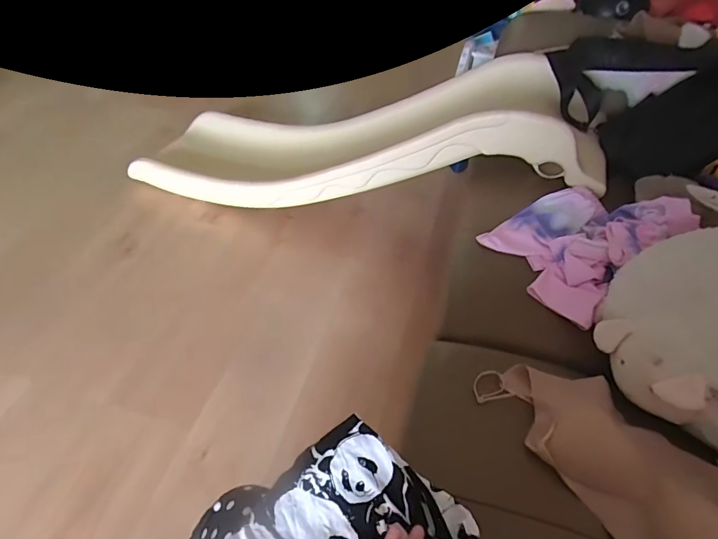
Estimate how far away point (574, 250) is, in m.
0.786
